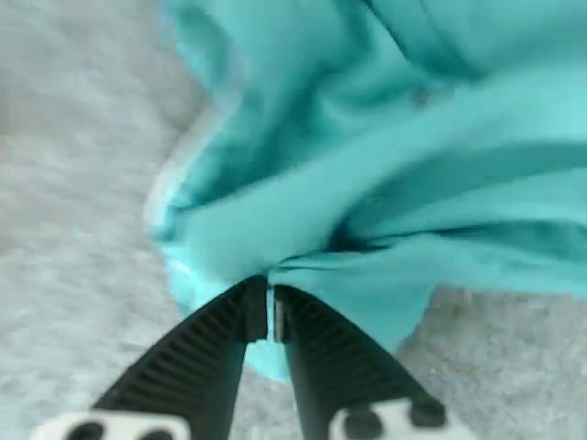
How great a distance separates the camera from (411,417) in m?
0.075

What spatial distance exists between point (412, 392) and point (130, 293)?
0.135 meters

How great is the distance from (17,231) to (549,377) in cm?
23.7

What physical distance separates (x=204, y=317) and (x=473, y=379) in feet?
0.466

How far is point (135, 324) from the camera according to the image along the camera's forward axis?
0.189m

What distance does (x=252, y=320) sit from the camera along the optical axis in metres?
0.119

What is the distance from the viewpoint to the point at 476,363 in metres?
0.185

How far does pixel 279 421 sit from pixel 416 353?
0.080 metres

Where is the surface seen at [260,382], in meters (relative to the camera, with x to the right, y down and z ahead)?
(-0.011, 0.077, 0.195)

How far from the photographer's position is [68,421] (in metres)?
0.073

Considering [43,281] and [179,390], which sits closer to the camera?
[179,390]

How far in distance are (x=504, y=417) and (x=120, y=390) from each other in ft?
0.647

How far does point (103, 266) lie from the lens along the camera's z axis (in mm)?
175

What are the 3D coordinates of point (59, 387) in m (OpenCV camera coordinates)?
(-0.113, 0.085, 0.210)

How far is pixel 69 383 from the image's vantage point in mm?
209

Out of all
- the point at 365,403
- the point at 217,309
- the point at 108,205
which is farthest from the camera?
the point at 108,205

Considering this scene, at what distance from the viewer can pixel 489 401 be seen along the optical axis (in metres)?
0.200

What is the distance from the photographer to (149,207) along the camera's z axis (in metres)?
0.163

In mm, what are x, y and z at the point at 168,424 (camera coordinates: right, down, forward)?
(-21, 37, 74)

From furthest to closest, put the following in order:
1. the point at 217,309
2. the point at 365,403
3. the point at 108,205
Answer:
the point at 108,205, the point at 217,309, the point at 365,403

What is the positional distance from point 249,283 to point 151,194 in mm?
59

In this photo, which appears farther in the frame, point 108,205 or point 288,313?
point 108,205

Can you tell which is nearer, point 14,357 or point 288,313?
point 288,313
